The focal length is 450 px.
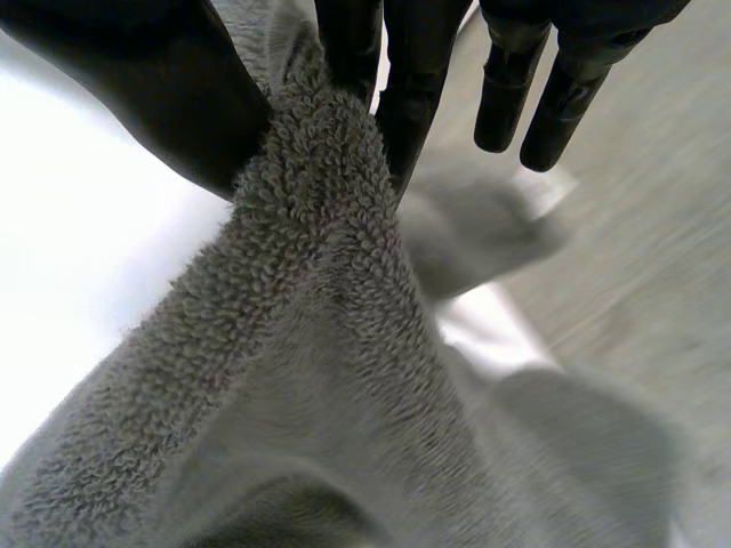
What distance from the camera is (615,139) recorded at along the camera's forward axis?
0.618m

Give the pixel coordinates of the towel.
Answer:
(308, 377)

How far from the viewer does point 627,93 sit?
0.618m

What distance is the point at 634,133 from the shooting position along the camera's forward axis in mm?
602

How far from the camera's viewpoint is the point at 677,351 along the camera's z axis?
523 mm

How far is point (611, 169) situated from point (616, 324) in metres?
0.213

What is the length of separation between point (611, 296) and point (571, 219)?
0.125 meters

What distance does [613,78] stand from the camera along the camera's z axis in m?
0.635

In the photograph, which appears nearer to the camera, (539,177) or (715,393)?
(715,393)

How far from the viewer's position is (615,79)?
0.633 meters

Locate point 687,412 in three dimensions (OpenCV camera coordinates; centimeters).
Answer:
(37.0, 16.2, 50.7)

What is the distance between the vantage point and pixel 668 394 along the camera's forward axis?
1.713 feet

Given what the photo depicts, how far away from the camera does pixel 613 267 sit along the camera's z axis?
23.33 inches

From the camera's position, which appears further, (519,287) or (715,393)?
(519,287)

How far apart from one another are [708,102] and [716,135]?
0.046m

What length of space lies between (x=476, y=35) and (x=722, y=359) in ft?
2.183

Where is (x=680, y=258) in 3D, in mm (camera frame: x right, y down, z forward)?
(385, -14, 538)
